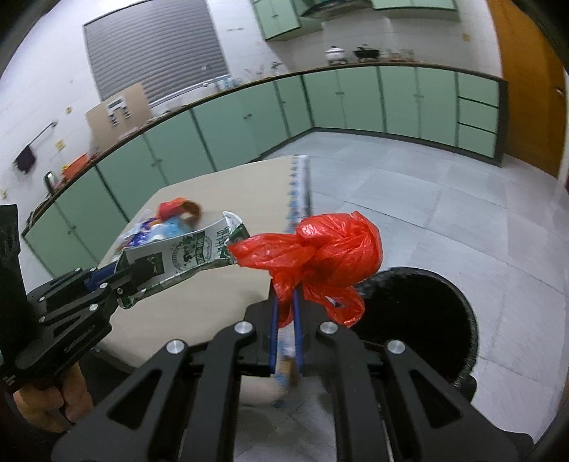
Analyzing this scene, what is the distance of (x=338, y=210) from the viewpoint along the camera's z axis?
118.4 cm

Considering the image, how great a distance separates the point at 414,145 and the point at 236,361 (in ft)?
6.893

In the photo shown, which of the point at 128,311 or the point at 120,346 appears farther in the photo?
the point at 128,311

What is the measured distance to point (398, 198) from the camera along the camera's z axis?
1.126 metres

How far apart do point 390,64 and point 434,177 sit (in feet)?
3.542

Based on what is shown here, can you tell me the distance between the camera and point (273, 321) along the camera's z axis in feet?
0.282

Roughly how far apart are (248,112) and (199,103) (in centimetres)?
48.0

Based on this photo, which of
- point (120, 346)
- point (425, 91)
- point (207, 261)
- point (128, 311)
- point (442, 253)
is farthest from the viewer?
point (425, 91)

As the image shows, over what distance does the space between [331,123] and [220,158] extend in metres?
1.298

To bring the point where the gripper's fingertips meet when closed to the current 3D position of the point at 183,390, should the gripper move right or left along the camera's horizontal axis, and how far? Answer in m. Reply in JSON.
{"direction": "left", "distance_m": 0.036}

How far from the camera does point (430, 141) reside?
151.2 centimetres

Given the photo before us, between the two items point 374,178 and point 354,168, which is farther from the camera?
point 354,168

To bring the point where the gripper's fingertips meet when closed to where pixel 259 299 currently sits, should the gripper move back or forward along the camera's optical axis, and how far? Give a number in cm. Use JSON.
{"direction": "forward", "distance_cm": 13.4}

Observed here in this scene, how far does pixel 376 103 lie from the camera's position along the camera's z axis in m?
1.663

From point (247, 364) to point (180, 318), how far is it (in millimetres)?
254

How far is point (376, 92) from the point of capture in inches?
62.38

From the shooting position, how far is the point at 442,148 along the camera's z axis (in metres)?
1.447

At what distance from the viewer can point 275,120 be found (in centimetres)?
200.4

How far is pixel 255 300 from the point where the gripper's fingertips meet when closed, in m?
0.149

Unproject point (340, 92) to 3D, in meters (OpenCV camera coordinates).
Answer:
(0.557, -1.427, 1.846)

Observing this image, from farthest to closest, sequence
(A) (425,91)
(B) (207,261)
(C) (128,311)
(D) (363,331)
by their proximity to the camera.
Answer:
(A) (425,91), (D) (363,331), (C) (128,311), (B) (207,261)

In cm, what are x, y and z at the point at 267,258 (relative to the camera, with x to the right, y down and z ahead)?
(-1.1, 1.4, 12.3)

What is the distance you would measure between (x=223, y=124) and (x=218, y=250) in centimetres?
181.9

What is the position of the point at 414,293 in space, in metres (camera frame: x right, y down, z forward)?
(0.316, 0.151, 0.456)

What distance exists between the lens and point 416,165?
1350 millimetres

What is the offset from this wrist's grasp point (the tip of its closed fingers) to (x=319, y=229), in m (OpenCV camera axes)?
(0.018, -0.038, -0.005)

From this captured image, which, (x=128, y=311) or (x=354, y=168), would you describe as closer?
(x=128, y=311)
